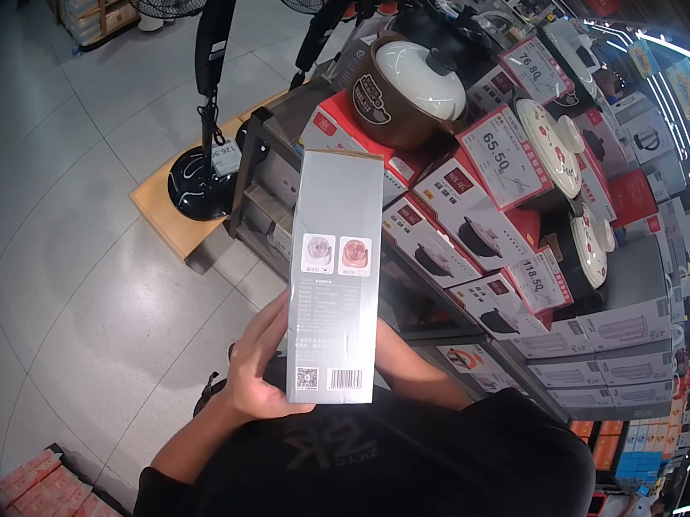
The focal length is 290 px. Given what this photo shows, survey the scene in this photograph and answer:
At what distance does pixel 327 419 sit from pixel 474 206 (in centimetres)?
39.1

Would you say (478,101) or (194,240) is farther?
(194,240)

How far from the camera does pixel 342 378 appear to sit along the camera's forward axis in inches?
8.83

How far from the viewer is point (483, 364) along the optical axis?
0.943 metres

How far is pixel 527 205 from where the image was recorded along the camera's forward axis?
449 mm

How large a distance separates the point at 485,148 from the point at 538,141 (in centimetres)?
8.9

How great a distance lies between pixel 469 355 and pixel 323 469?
0.926 m

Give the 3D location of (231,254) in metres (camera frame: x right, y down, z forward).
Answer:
(-0.529, -0.019, 1.278)

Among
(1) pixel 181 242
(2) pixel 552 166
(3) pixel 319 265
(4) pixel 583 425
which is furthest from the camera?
(4) pixel 583 425

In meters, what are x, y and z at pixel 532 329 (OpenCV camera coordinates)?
(0.440, 0.171, 0.565)

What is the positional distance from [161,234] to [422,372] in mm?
1052

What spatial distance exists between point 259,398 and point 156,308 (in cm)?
108.5

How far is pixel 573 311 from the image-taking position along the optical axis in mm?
513

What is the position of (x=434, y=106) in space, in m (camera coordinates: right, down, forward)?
(0.148, -0.260, 0.426)

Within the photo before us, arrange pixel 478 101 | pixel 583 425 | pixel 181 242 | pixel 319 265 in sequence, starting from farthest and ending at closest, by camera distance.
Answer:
pixel 583 425 → pixel 181 242 → pixel 478 101 → pixel 319 265

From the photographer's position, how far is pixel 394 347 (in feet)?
1.362

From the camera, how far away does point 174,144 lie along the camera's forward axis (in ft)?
4.059

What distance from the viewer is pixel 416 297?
1.042 meters

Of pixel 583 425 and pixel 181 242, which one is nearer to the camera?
pixel 181 242

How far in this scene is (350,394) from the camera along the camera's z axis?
22.4 cm

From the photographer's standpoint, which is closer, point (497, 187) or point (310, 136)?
point (497, 187)

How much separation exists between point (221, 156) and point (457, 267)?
3.474ft

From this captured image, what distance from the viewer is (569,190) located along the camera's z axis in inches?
14.75
